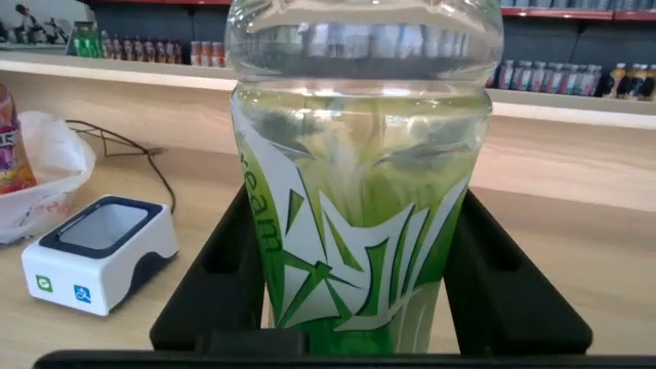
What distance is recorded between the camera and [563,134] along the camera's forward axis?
0.528 meters

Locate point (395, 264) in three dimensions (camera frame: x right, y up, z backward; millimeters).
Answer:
(17, -19, -81)

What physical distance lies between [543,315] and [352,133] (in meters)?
0.054

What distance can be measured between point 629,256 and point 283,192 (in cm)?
56.5

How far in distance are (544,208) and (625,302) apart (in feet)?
0.657

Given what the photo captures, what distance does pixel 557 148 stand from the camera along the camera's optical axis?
0.540 metres

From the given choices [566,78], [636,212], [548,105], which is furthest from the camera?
[566,78]

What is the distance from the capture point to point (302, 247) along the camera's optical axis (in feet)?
0.265

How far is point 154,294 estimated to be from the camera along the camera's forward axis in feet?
1.148

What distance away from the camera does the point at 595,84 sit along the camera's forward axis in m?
1.569

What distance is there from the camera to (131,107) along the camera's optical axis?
0.733 m

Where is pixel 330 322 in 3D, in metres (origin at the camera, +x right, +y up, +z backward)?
(0.001, -0.036, -0.089)

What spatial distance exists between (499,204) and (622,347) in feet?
0.870

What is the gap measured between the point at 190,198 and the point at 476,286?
52.8cm

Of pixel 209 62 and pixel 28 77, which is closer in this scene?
pixel 28 77

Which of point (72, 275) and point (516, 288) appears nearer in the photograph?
point (516, 288)

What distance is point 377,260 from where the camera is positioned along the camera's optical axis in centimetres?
8.0

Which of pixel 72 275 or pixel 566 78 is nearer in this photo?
pixel 72 275

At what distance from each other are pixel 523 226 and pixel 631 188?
214mm

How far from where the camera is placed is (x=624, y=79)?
1.509 m

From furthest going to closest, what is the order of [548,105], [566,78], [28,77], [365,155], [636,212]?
[566,78]
[28,77]
[636,212]
[548,105]
[365,155]

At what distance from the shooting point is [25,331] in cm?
30.4

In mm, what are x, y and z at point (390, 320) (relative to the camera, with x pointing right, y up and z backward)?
(17, -35, -89)
